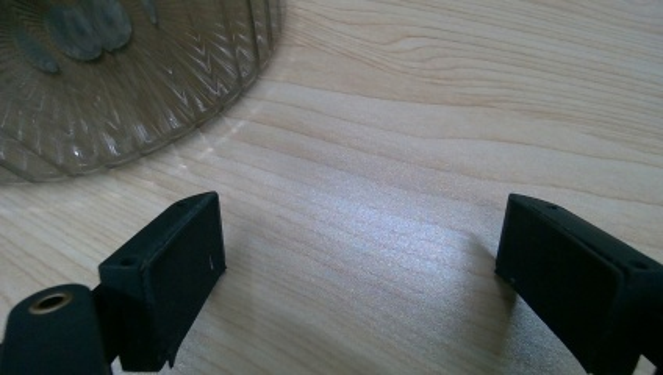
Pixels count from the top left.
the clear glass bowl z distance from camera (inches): 3.5
